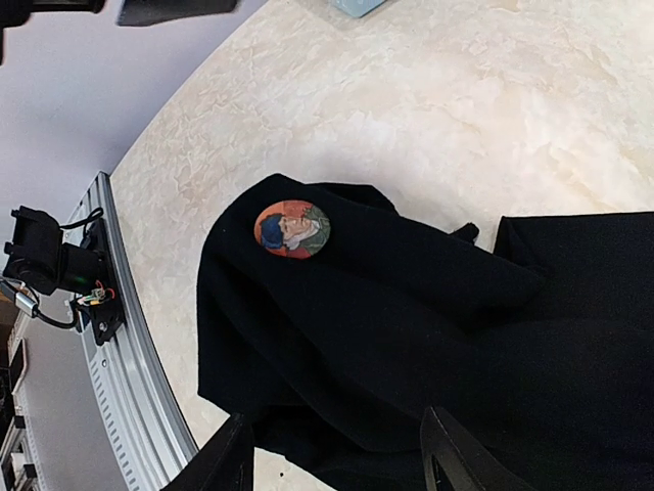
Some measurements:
- the brooch near <293, 229> / the spot at pixel <470, 67> distance: 21 centimetres.
- proximity winner the spot at pixel <470, 67> vs the brooch near <293, 229>: The brooch near <293, 229>.
- true distance the spot at pixel <629, 206> to the spot at pixel <171, 125>: 53 centimetres.
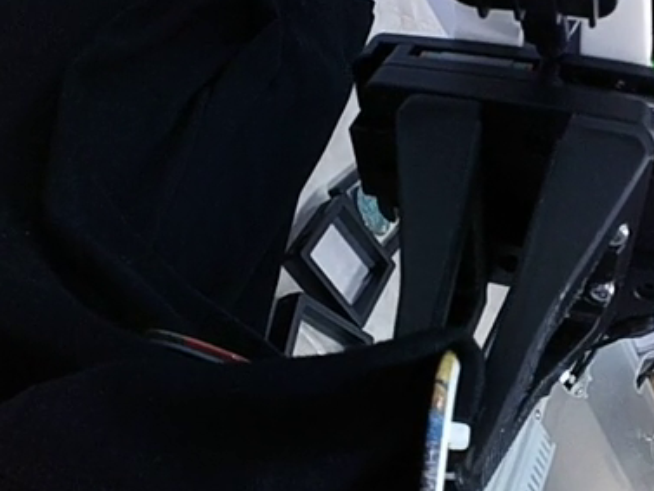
- the spot at pixel <268, 56> / the thin disc near <439, 462> distance: 36 centimetres.
- proximity winner the thin disc near <439, 462> vs the spot at pixel <424, 99>: The thin disc near <439, 462>.
- true distance the spot at pixel <297, 195> to the spot at pixel <118, 25>: 16 centimetres.
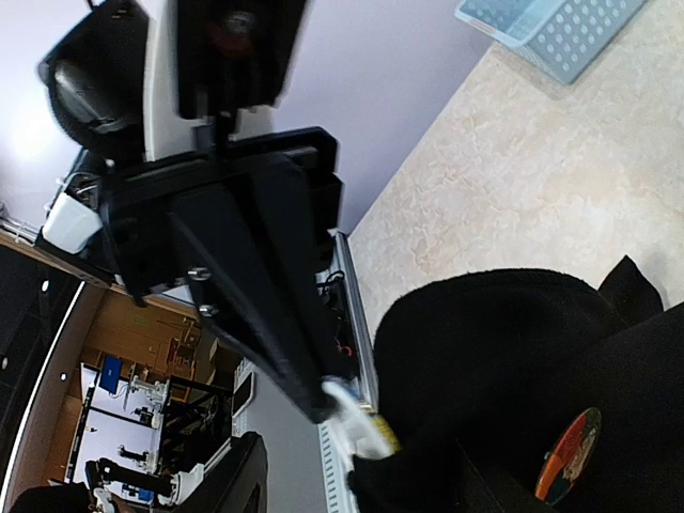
- the spot at pixel <210, 190> / the spot at pixel <597, 45> distance: 40 centimetres.
- proximity winner the spot at pixel <337, 400> vs the spot at pixel <106, 369>: The spot at pixel <337, 400>.
- true distance the spot at pixel <106, 369> to the spot at pixel <64, 390>: 191 centimetres.
